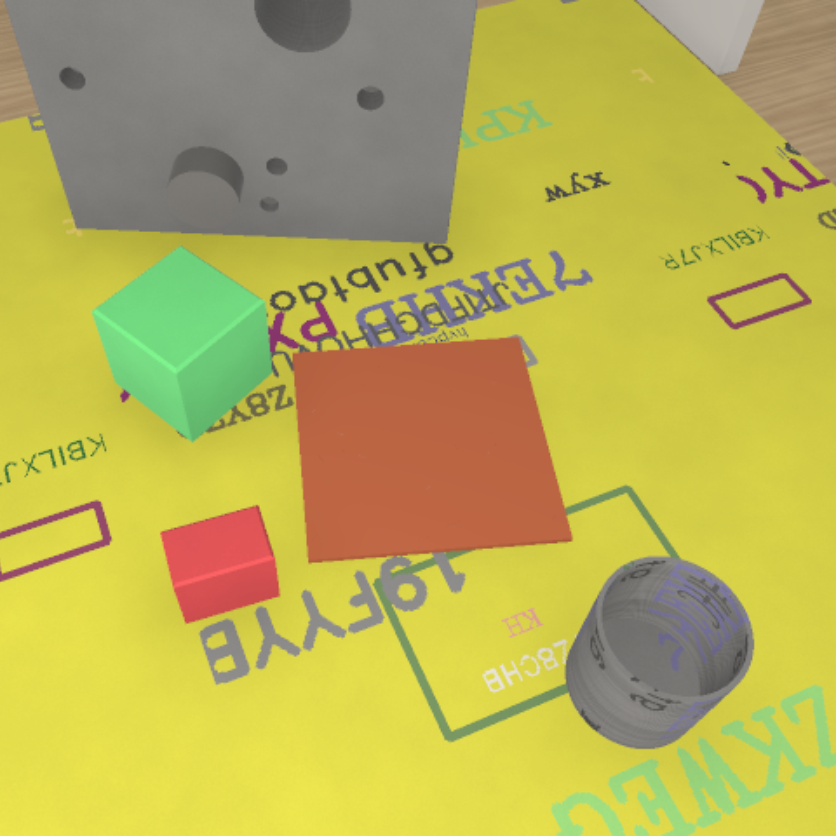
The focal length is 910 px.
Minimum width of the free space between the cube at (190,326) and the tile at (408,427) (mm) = 9
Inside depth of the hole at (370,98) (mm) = 12
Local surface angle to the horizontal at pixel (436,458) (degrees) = 0
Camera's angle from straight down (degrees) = 36
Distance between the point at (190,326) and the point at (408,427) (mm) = 97
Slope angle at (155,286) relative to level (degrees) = 0
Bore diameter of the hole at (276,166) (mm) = 10
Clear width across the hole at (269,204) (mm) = 9
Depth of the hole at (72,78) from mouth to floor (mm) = 12
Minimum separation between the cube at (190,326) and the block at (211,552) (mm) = 54
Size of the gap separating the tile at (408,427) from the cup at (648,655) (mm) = 32
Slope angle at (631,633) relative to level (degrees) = 0
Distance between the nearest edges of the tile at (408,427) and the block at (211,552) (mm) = 14
